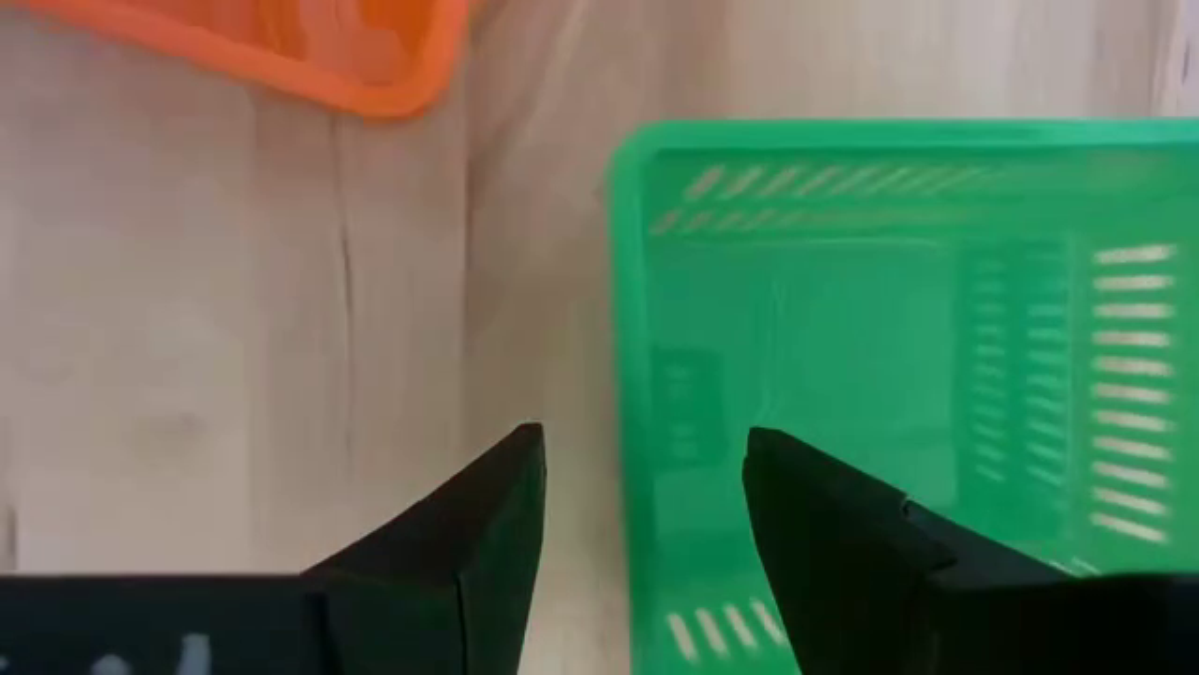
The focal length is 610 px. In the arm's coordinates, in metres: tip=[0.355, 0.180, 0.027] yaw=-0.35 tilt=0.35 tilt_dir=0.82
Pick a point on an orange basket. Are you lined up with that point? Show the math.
Orange basket: at (360, 55)
Going straight down, the gripper lands at: (618, 411)
Error right in the image: about -0.059 m
Error up in the image: about 0.079 m
Image right, in the arm's axes = (cos(yaw), sin(yaw)) = (cos(-0.35), sin(-0.35)) = (0.939, -0.343)
Image up, in the arm's axes = (-sin(yaw), cos(yaw)) = (0.343, 0.939)
Move = error right * image right + error up * image up = -0.059 * (0.939, -0.343) + 0.079 * (0.343, 0.939) = (-0.028, 0.094) m
Goal = tip + move = (0.355, 0.180) + (-0.028, 0.094) = (0.327, 0.274) m
Length of the move = sqrt((-0.028)^2 + 0.094^2) = 0.098 m
Lined up (within 0.02 m)? 0.098 >= 0.02, so no
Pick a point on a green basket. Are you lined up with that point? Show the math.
Green basket: at (905, 284)
Going straight down, the gripper lands at: (618, 411)
Error right in the image: about 0.075 m
Error up in the image: about 0.031 m
Image right, in the arm's axes = (cos(yaw), sin(yaw)) = (cos(-0.35), sin(-0.35)) = (0.939, -0.343)
Image up, in the arm's axes = (-sin(yaw), cos(yaw)) = (0.343, 0.939)
Move = error right * image right + error up * image up = 0.075 * (0.939, -0.343) + 0.031 * (0.343, 0.939) = (0.081, 0.003) m
Goal = tip + move = (0.355, 0.180) + (0.081, 0.003) = (0.436, 0.183) m
Length of the move = sqrt(0.081^2 + 0.003^2) = 0.081 m
Lined up (within 0.02 m)? 0.081 >= 0.02, so no
